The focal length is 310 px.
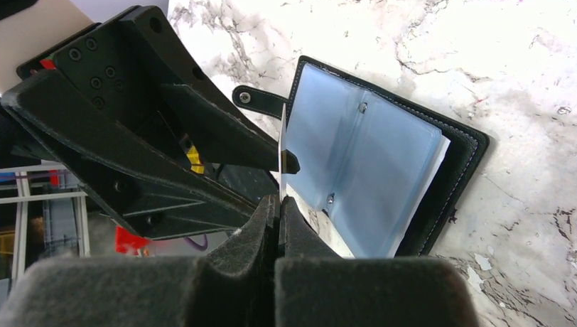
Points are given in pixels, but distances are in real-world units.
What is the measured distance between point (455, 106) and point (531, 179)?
4.9 centimetres

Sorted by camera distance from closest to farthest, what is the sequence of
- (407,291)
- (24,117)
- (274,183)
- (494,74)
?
(407,291)
(24,117)
(494,74)
(274,183)

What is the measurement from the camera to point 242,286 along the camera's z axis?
4.6cm

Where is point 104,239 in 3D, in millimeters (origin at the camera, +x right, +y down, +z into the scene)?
(-1327, 552, 2228)

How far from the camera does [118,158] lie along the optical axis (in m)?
0.14

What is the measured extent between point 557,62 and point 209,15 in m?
0.39

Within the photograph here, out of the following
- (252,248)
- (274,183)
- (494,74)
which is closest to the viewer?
(252,248)

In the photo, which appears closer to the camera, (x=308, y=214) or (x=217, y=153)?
(x=217, y=153)

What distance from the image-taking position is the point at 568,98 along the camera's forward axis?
0.12 meters

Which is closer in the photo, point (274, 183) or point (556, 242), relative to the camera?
point (556, 242)

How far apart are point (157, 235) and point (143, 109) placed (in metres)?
0.07

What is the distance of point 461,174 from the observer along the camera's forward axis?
5.87 inches

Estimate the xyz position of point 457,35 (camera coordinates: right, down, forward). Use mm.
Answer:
(86, -65, 154)

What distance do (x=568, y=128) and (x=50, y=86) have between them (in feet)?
0.68

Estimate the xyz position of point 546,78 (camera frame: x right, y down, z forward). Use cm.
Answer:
(10.9, -3.6, 12.6)

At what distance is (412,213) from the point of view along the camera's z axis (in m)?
0.16

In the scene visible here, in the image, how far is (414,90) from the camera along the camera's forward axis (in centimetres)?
17.6

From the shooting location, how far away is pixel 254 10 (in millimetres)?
315

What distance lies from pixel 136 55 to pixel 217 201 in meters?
0.09

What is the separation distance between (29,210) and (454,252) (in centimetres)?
272.8

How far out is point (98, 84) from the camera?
152 millimetres

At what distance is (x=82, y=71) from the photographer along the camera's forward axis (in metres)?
0.14

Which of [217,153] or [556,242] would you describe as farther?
[217,153]
